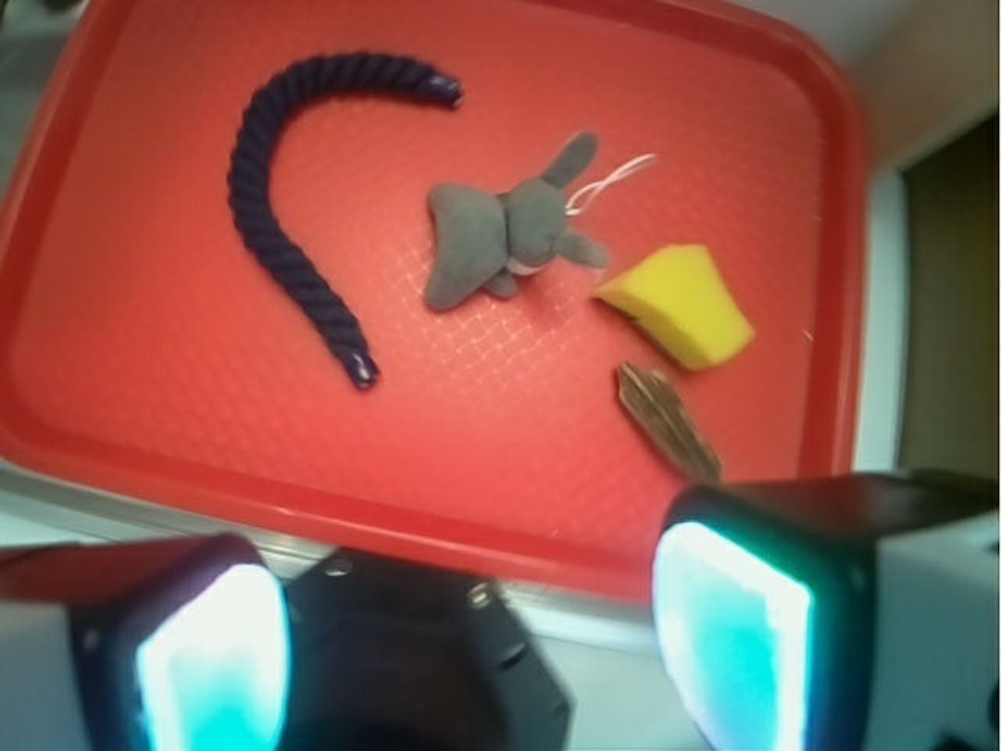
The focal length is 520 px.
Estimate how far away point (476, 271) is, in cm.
21.6
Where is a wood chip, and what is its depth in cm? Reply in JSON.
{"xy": [668, 420], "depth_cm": 22.5}
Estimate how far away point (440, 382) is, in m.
0.23
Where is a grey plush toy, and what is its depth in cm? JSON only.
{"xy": [501, 237], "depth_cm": 21.1}
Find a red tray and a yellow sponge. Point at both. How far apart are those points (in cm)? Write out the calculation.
Red tray: pixel (188, 390), depth ≈ 22.4 cm
Yellow sponge: pixel (681, 307), depth ≈ 22.0 cm
Offset across the image ≈ 21.9 cm
Depth offset = 22.4 − 22.0 = 0.4 cm
Distance = √(offset across the image² + depth offset²) = √(21.9² + 0.4²) = 21.9 cm
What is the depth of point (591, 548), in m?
0.23
